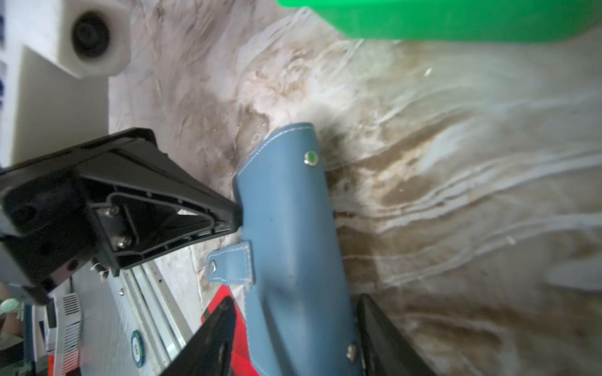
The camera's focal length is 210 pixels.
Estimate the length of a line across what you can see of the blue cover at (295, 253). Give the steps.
Physical size ~ 4.2 cm
Edge pixels: (251, 259), (339, 248)
Size in pixels = sqrt((339 - 251)**2 + (259 - 248)**2) = 89 px
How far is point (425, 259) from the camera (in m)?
0.082
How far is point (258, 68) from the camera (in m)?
0.140
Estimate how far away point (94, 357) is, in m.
0.434
